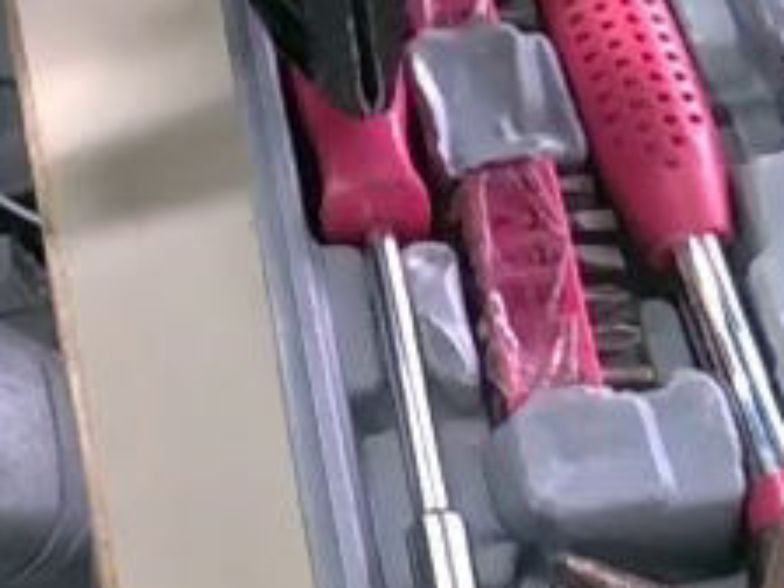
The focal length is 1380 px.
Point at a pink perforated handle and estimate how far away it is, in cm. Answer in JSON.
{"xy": [642, 99], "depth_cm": 23.7}
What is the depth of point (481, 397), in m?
0.223
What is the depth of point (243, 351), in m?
0.252
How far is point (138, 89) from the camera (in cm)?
28.3
